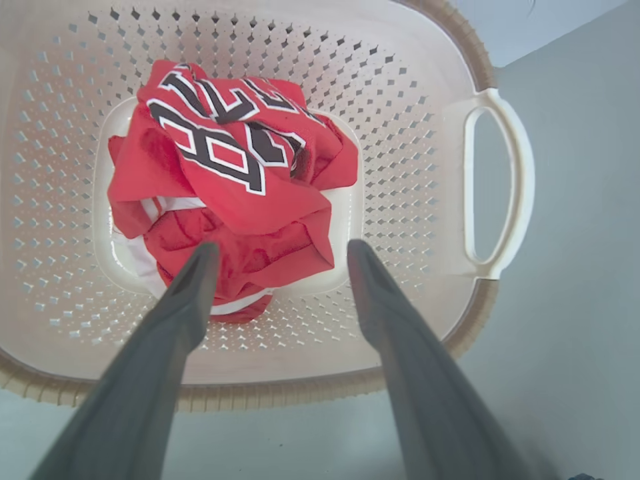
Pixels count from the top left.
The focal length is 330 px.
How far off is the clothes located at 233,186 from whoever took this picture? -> 18.8 centimetres.
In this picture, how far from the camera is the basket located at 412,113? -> 27.4 centimetres.
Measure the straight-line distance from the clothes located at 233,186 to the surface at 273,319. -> 13.2 centimetres.
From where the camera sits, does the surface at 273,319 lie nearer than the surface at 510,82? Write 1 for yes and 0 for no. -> 1
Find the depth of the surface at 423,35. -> 21.5 centimetres.
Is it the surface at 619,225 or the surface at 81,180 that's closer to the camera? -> The surface at 81,180.
